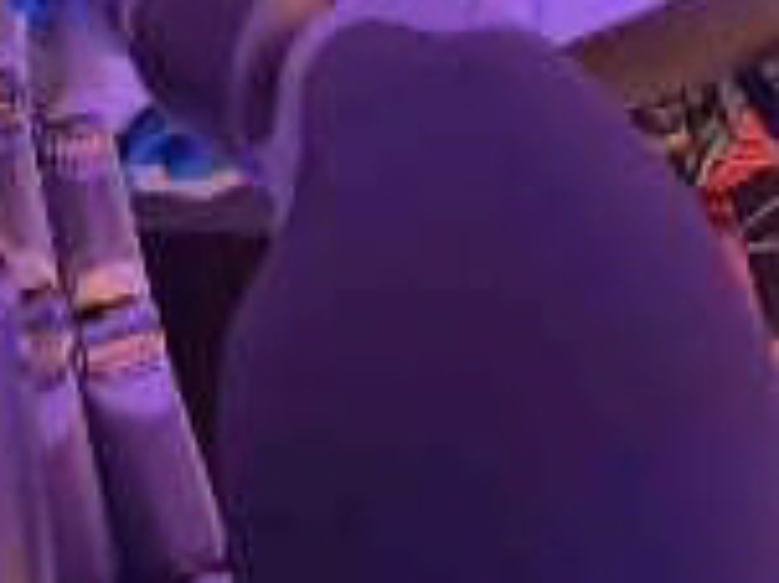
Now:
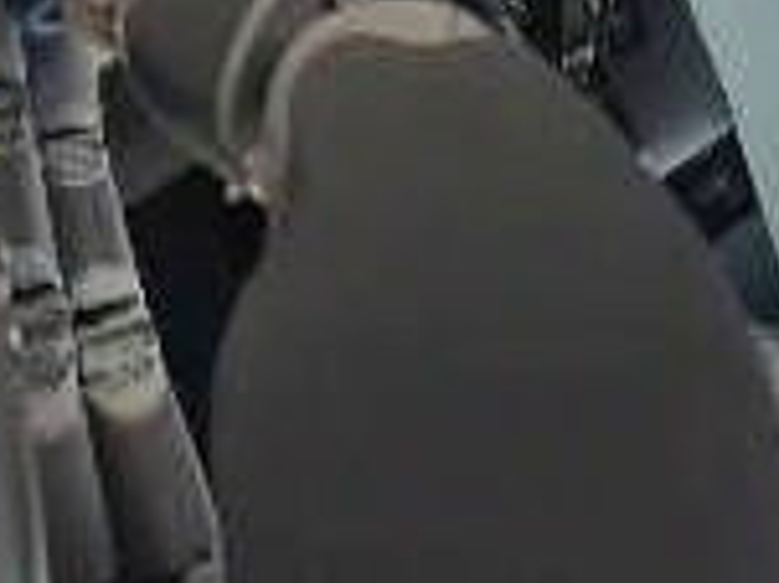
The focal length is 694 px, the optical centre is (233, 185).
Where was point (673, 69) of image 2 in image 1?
out of view
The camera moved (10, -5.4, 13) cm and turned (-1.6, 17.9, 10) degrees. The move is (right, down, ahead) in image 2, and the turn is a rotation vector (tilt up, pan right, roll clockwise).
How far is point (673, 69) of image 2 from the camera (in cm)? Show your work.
Same point in image 1: out of view, so can't triangulate
Depth by eye ≈ 129.3 cm
